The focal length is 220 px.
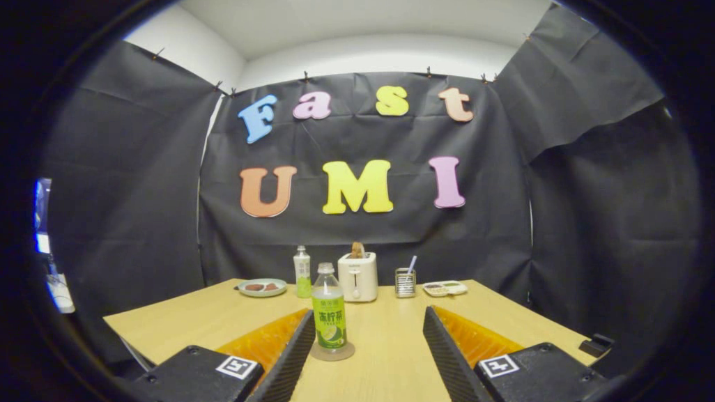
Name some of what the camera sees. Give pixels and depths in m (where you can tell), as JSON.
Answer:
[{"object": "clear bottle", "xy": [329, 308]}, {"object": "round coaster", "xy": [334, 354], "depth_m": 0.330}, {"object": "white toaster", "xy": [357, 277], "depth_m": 0.685}, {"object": "straw", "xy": [413, 263]}, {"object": "wooden table", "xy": [379, 377], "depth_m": 0.248}, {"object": "small dish", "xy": [445, 288], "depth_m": 0.687}]

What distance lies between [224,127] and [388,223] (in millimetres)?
1290

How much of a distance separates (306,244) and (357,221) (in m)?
0.27

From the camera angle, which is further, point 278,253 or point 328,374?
point 278,253

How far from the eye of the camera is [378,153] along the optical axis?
107.3 cm

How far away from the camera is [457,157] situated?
98.9cm

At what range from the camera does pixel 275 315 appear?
1.692ft

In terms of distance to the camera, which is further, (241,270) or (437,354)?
(241,270)

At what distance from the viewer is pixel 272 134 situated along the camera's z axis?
3.857 ft

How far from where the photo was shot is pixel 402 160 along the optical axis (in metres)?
1.05

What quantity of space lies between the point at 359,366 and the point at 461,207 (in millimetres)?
874

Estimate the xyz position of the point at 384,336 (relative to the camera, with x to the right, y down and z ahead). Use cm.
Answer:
(5.5, 34.1, 40.5)

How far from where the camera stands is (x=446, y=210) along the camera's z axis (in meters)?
0.96

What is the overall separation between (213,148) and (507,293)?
6.322 feet

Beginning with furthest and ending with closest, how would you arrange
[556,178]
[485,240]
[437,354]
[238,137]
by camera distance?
[238,137] > [485,240] > [556,178] > [437,354]

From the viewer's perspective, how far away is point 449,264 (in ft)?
3.00

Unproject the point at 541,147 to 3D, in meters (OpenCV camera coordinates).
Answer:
(0.804, -0.303, 0.714)

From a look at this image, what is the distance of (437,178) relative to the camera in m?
0.99
